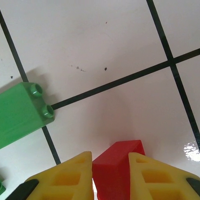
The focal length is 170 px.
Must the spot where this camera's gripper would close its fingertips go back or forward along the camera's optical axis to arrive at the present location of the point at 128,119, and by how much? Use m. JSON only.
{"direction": "forward", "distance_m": 0.021}

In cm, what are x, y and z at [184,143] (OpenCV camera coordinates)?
(5.8, 3.0, 10.9)

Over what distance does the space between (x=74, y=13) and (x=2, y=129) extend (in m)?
0.091

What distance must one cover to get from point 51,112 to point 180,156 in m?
0.093

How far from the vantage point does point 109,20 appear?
110 millimetres

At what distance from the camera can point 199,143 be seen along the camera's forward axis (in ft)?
0.354

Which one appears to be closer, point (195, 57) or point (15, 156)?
point (195, 57)

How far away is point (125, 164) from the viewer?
3.35 inches

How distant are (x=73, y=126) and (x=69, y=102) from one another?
18mm

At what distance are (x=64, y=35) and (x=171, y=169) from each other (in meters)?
0.103

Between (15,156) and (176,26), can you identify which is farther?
(15,156)

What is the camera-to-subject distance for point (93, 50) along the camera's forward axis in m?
0.113

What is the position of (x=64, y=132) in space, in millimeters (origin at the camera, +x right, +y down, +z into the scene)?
(-25, 24, 120)

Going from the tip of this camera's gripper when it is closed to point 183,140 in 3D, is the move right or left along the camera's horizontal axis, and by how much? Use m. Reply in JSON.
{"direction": "right", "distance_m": 0.051}

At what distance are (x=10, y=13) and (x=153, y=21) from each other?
0.099 meters

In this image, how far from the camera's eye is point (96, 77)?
4.49 inches

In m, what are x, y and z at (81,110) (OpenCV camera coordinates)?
(-0.013, 0.008, 0.117)

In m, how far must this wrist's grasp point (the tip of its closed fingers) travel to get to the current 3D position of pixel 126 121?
0.032

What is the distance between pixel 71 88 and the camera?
0.117m

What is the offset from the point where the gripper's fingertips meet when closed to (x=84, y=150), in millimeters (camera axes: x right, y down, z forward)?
(-17, 1, 27)

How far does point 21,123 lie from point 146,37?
0.099 metres

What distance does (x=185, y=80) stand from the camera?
10.6 centimetres

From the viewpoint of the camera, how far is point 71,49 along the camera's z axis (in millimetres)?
115

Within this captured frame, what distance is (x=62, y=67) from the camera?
0.117 m
